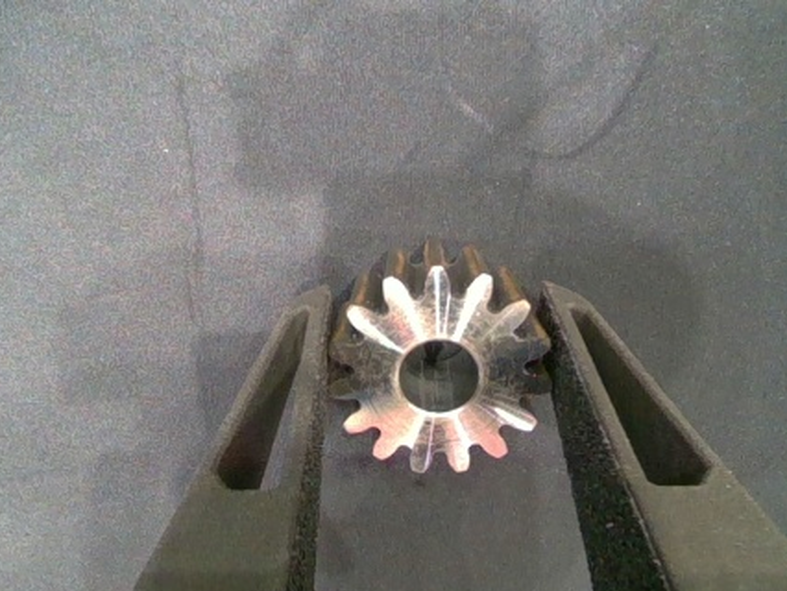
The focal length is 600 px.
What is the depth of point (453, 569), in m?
0.16
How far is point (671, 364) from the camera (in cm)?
13.4
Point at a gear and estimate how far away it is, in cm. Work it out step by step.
Location: (436, 351)
Opposite edges: (440, 244), (440, 451)
Apparent span = 451 − 244 = 207 px
Physical span ≈ 4.2 cm
Distance = focal length × physical span / apparent span = 600 × 4.2 / 207 = 12.2 cm
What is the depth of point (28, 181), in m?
0.13
